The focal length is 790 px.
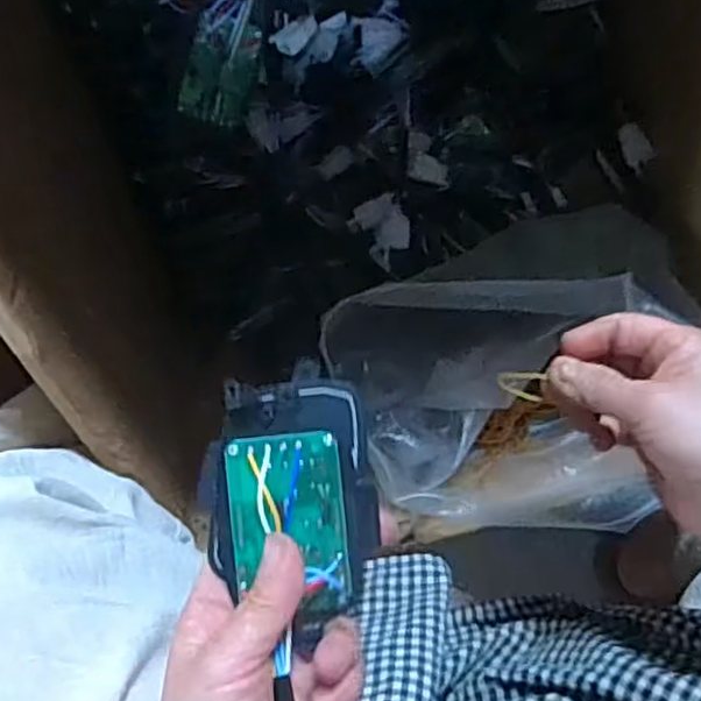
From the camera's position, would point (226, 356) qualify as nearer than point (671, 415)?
No

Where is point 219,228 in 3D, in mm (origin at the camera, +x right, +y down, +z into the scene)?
(-111, -102, 674)

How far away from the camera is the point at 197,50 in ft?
1.94

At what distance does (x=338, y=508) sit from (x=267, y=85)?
1.343 ft

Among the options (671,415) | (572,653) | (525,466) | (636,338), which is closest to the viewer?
(671,415)

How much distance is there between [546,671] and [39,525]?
28.9 cm

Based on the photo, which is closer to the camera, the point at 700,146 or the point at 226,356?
the point at 700,146

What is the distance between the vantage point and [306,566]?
32.8cm

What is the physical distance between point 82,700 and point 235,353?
0.40 m

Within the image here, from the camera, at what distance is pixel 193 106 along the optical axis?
610mm

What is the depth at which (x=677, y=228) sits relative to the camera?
1.948 feet

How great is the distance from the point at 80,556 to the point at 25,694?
68 millimetres

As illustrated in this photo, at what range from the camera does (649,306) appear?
1.588 ft

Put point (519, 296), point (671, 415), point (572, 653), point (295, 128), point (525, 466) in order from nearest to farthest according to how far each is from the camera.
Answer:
point (671, 415)
point (572, 653)
point (519, 296)
point (525, 466)
point (295, 128)

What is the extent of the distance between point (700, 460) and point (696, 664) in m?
0.15

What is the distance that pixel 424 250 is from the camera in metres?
0.63

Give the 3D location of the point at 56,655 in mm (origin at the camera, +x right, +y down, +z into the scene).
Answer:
(-130, 135, 337)

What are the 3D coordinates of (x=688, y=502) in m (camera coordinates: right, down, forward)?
(0.154, 0.070, 0.358)

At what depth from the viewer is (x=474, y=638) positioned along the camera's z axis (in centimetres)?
48.8

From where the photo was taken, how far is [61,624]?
34.3 cm

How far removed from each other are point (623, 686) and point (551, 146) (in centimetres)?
40.1

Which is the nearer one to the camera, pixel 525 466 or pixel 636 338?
pixel 636 338

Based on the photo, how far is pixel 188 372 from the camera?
70.8cm
